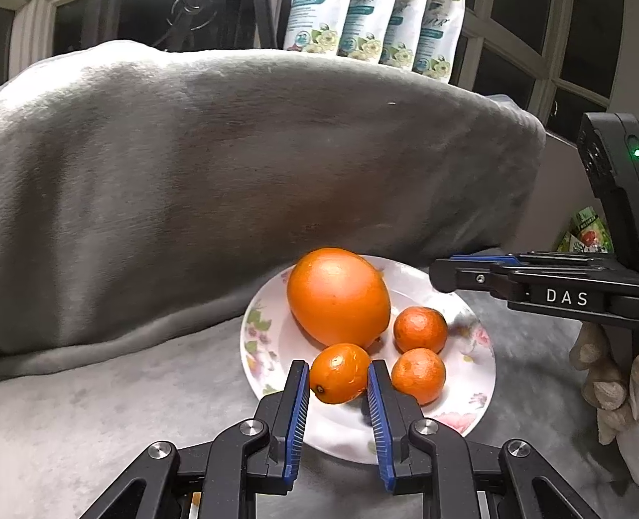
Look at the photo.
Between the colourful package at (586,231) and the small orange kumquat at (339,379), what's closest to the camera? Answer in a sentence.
Weighing the colourful package at (586,231) against the small orange kumquat at (339,379) for camera distance, the nearer is the small orange kumquat.

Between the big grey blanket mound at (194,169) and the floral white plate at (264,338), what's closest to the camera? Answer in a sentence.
Weighing the big grey blanket mound at (194,169) against the floral white plate at (264,338) for camera distance, the nearer is the big grey blanket mound.

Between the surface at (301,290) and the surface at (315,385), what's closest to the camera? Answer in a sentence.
Weighing the surface at (301,290) against the surface at (315,385) for camera distance, the nearer is the surface at (315,385).

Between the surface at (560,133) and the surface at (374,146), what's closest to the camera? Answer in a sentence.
Weighing the surface at (560,133) against the surface at (374,146) for camera distance, the nearer is the surface at (374,146).

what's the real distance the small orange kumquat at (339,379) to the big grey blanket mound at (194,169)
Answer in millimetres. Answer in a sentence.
The direct distance between the small orange kumquat at (339,379) and the big grey blanket mound at (194,169) works out to 135 mm.

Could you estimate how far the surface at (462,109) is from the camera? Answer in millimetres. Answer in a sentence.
Relative to the camera, the surface at (462,109) sits at a depth of 226 mm.

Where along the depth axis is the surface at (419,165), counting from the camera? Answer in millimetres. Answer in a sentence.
Measured from the camera, the surface at (419,165) is 244 mm away.

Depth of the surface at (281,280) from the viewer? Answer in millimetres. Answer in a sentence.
As far as I can tell, the surface at (281,280) is 235 mm from the camera.

